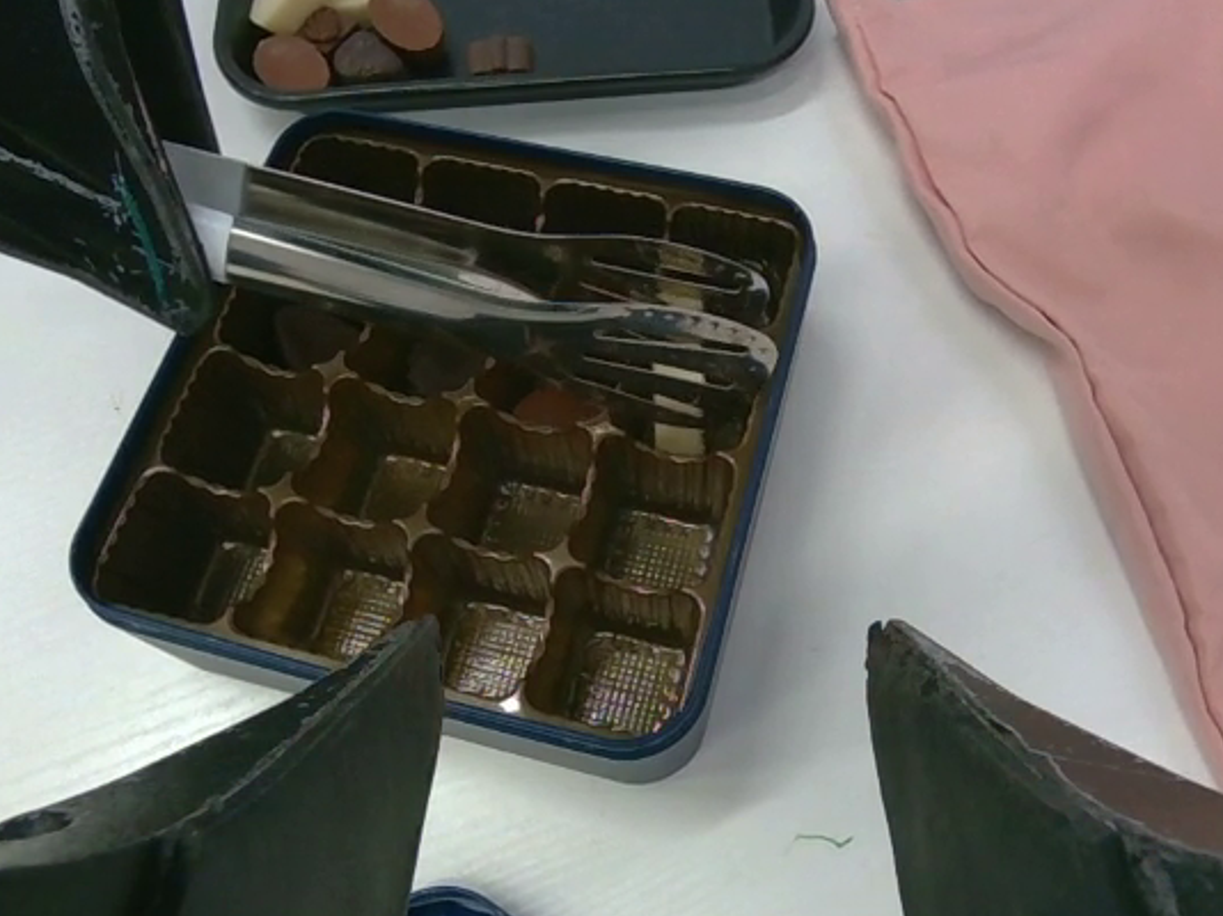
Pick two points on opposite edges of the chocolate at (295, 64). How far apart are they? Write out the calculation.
Actual size ≈ 3.1 cm
Edge pixels: (252, 60), (327, 68)
Apparent size = sqrt((327 - 252)^2 + (68 - 60)^2) = 75 px
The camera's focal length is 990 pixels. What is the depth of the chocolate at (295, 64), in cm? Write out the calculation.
Depth = focal length * actual size / apparent size = 990 * 3.1 / 75 = 40.9 cm
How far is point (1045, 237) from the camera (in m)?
0.349
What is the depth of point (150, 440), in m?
0.294
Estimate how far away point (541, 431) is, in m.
0.303
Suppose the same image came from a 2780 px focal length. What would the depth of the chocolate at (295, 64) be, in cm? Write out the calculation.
Depth = focal length * actual size / apparent size = 2780 * 3.1 / 75 = 114.9 cm
